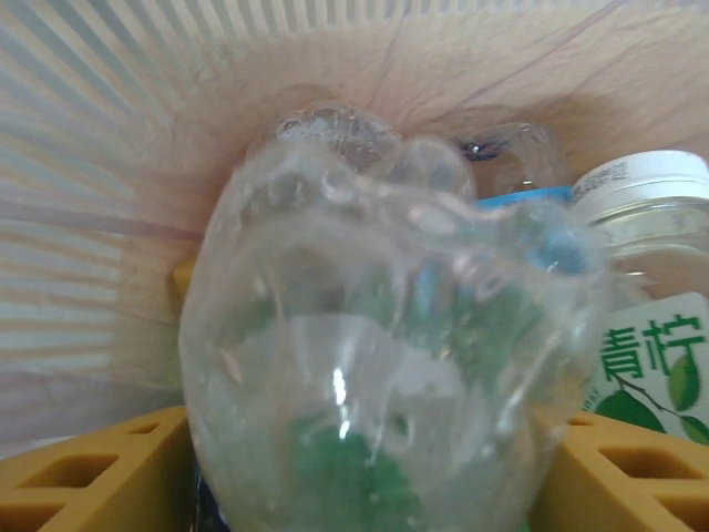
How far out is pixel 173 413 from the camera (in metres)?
0.086

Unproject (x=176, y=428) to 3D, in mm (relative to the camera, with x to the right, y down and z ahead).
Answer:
(-33, 31, 81)

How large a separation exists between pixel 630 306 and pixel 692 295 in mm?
17

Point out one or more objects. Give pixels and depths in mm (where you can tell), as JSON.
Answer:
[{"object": "clear bottle", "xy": [365, 333]}, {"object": "white-capped bottle", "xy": [648, 198], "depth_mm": 125}]

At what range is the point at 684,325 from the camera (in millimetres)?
107

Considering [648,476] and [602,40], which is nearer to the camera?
[648,476]

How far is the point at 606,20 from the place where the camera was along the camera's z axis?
14.2 cm

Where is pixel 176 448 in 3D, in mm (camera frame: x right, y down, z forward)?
(-33, 35, 81)

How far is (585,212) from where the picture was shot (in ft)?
0.456

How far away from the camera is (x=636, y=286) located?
0.125 metres

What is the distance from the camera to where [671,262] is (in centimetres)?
12.2

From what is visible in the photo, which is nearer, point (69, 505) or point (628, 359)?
point (69, 505)

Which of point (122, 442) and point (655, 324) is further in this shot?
point (655, 324)

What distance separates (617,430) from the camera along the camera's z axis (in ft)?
0.244

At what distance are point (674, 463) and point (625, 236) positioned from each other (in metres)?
0.080

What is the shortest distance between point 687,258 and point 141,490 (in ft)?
0.472

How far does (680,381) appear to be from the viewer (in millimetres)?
107

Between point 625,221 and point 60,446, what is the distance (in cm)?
15.0
